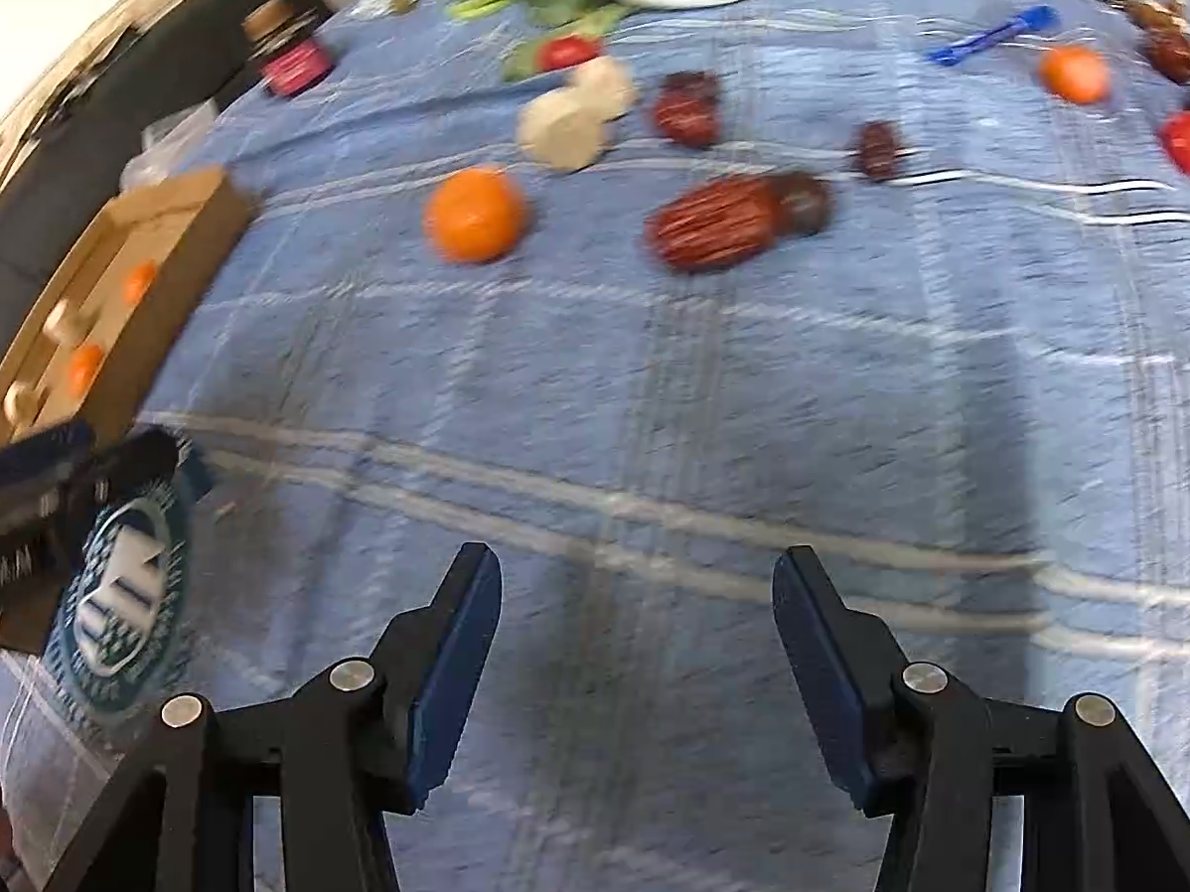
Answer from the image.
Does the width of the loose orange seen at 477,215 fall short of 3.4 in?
Yes

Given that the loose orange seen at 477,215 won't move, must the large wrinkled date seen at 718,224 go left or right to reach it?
Left

